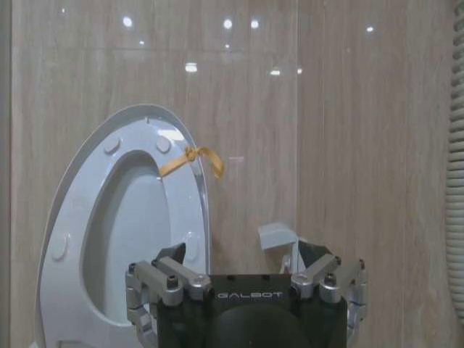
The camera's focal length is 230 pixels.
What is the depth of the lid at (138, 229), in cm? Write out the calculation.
True size: about 38.6 cm
Edge pixels: (48, 222), (209, 236)
Apparent size = sqrt((209 - 48)^2 + (236 - 222)^2) = 162 px
Depth = focal length * true size / apparent size = 230 * 38.6 / 162 = 54.8 cm
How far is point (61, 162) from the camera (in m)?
0.828
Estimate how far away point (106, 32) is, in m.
0.858
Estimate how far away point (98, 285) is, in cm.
55.2
